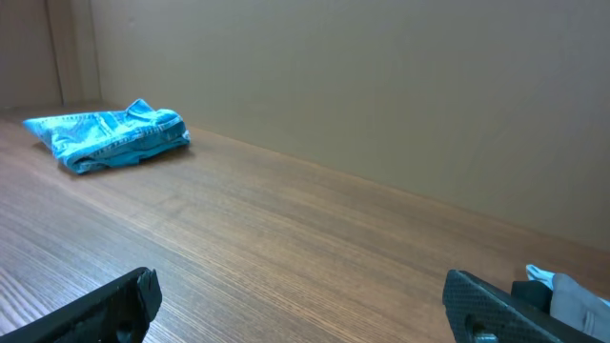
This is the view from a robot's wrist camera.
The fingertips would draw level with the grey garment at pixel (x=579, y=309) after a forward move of 15.2 cm.
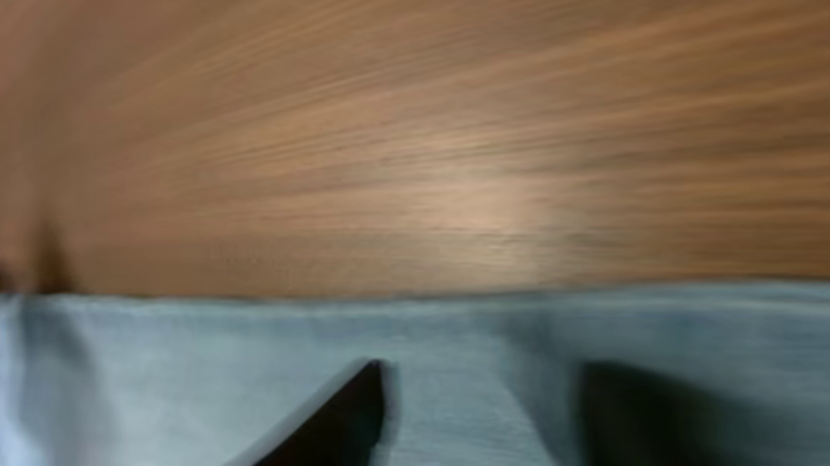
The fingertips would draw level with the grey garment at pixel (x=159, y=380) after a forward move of 8.3 cm.
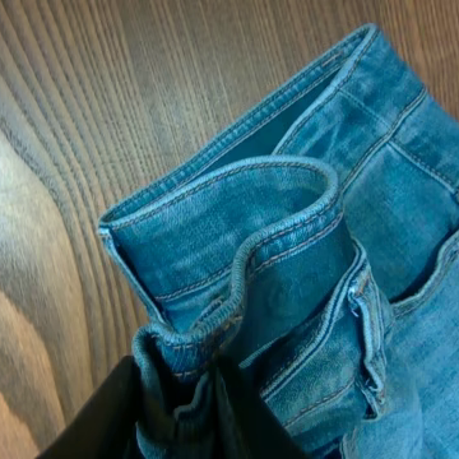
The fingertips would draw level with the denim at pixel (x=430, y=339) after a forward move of 8.4 cm.
